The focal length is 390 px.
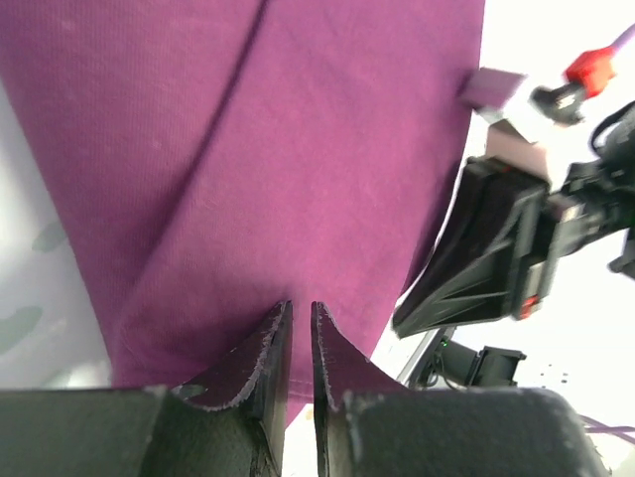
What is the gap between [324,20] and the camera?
0.470 feet

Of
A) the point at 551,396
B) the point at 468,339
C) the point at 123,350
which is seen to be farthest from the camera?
the point at 468,339

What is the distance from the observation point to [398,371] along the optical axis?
19.88 inches

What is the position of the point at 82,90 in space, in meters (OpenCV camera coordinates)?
(-0.058, -0.036, 0.093)

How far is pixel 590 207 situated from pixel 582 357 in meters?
0.701

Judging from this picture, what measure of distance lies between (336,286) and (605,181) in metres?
0.206

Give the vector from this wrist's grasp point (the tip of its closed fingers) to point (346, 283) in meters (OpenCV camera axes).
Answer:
(0.020, -0.003, 0.049)

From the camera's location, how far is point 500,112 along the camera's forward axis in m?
0.210

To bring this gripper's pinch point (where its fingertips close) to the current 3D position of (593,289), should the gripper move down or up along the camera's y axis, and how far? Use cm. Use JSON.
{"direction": "down", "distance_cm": 6.9}

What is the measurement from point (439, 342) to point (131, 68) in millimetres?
633

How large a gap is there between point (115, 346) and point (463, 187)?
218 mm

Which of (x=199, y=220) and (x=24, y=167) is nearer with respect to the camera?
(x=24, y=167)

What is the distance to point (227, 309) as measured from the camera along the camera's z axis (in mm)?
138

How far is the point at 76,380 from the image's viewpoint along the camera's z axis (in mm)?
125

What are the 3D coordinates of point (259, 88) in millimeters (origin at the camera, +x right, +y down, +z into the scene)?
(-22, -51, 129)

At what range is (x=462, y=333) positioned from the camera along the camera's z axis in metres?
0.852

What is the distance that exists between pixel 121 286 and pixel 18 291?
2.5cm

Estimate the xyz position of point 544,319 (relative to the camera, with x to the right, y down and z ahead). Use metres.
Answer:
(0.472, 0.166, 0.822)

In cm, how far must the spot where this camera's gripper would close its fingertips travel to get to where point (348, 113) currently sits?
8.4

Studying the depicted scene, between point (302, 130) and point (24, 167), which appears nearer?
point (24, 167)

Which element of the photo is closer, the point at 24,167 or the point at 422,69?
the point at 24,167

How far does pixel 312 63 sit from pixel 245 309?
9.5 centimetres

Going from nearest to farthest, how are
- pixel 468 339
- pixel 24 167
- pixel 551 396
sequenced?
pixel 551 396, pixel 24 167, pixel 468 339

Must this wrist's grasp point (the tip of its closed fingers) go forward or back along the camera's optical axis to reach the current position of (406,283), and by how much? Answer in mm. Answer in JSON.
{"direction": "forward", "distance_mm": 99}

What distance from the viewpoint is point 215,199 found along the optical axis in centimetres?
12.5

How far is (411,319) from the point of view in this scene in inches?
10.24

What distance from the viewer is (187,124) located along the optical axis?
0.114 m
